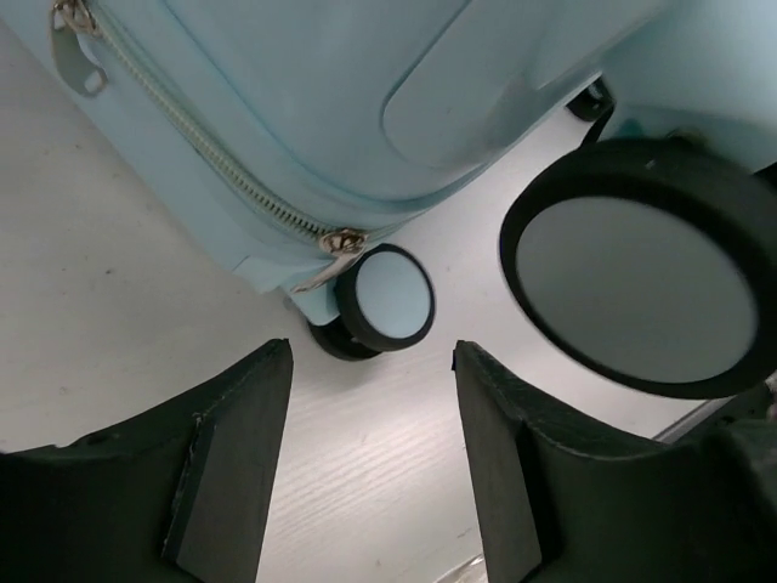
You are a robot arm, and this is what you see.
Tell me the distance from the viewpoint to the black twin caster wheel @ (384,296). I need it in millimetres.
In camera coordinates, the black twin caster wheel @ (384,296) has a depth of 239mm.
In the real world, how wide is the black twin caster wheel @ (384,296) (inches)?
The real-world width of the black twin caster wheel @ (384,296) is close to 1.9in.
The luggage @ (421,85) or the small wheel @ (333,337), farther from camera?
Depth comparison of the luggage @ (421,85) and the small wheel @ (333,337): the farther is the small wheel.
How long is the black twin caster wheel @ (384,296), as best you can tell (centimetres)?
The span of the black twin caster wheel @ (384,296) along its longest direction is 6.9cm.
